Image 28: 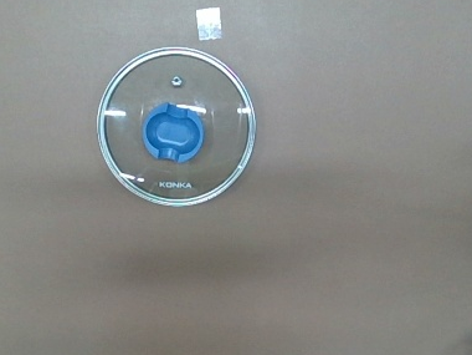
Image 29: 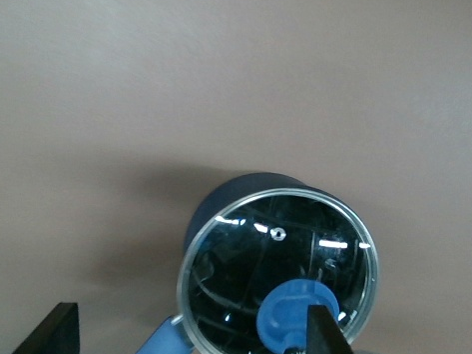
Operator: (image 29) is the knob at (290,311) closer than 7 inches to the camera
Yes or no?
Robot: no
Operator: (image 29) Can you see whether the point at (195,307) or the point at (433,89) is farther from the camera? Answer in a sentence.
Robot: Of the point at (195,307) and the point at (433,89), the one sitting further away is the point at (433,89).
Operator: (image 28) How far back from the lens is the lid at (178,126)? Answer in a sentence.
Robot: From the look of it, the lid at (178,126) is 19.1 inches from the camera.
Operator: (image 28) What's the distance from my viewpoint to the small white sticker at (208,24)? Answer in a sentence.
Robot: Relative to the camera, the small white sticker at (208,24) sits at a depth of 20.2 inches.
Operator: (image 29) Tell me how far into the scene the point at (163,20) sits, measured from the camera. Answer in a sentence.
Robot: Looking through the camera, the point at (163,20) is about 13.7 inches away.
